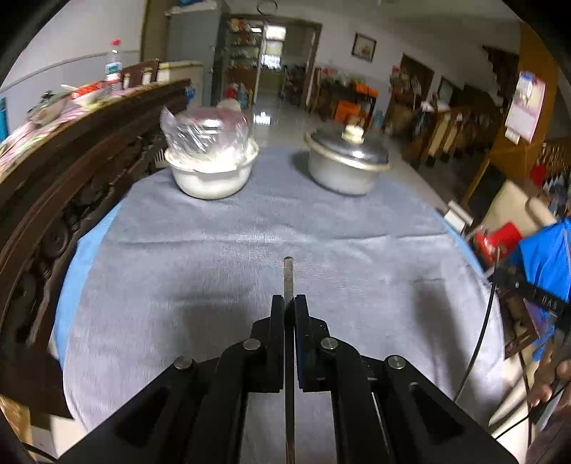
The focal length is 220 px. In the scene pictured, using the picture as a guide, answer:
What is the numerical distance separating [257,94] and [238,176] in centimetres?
480.4

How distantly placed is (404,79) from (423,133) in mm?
2264

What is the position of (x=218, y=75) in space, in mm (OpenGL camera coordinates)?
(-895, 2294, -2200)

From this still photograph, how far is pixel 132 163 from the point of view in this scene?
1.341 ft

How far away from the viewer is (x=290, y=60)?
3.410m

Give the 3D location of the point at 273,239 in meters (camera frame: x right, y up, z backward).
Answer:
(-0.019, 0.009, -0.364)

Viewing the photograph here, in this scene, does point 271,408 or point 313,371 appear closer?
point 313,371

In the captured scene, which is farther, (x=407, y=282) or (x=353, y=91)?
(x=353, y=91)

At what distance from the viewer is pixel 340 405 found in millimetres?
50

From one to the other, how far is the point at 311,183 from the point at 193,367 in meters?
0.499

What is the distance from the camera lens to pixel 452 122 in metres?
2.096

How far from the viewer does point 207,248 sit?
1.076 ft

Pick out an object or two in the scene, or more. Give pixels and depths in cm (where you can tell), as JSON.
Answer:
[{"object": "lidded pot", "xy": [347, 164], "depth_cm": 43.1}, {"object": "grey-clothed worktop", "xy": [221, 271], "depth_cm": 30.4}, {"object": "bright doorway", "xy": [273, 36]}]

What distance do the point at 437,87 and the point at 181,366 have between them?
6216mm

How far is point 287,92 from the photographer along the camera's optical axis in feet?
12.994

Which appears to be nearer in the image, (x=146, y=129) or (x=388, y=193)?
(x=146, y=129)

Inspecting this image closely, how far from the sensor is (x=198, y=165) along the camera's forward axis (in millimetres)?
342

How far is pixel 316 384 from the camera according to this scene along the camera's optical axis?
6.4 cm
